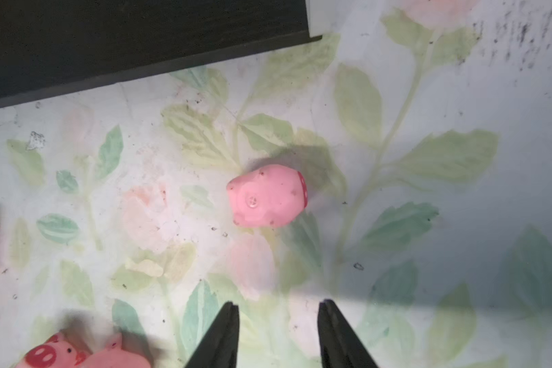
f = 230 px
range to the pink pig located at (268,193) from gripper tips = 5 cm
the small pig located at (54,358) vertical misalignment, end effector frame = Down by 7 cm
the small pig located at (54,358) left/right of gripper = Left
